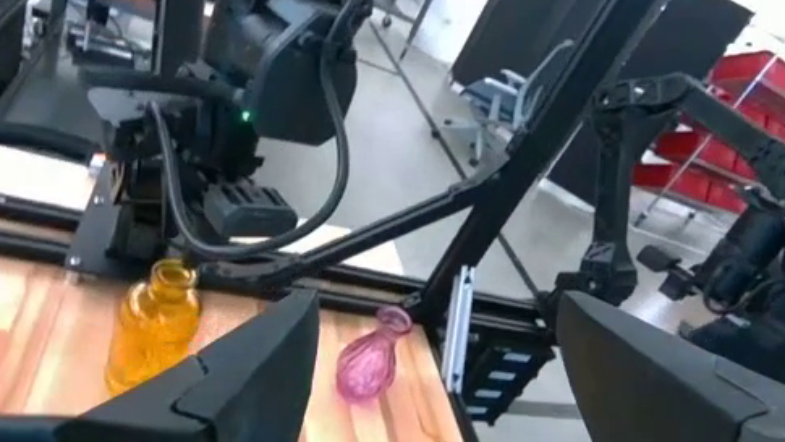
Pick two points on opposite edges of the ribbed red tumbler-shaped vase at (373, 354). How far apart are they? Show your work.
Actual span ≈ 5.0 cm
Endpoints: (358, 340), (394, 373)
Span in pixels = √((394 − 358)² + (373 − 340)²) = 49 px
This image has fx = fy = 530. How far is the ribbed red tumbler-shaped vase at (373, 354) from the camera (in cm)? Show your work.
Distance = focal length × actual span / span in pixels = 530 × 5.0 / 49 = 54.1 cm
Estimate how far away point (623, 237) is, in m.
0.748
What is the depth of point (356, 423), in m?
0.538
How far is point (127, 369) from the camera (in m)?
0.441
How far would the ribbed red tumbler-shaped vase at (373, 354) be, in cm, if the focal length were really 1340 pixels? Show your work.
Distance = focal length × actual span / span in pixels = 1340 × 5.0 / 49 = 136.7 cm
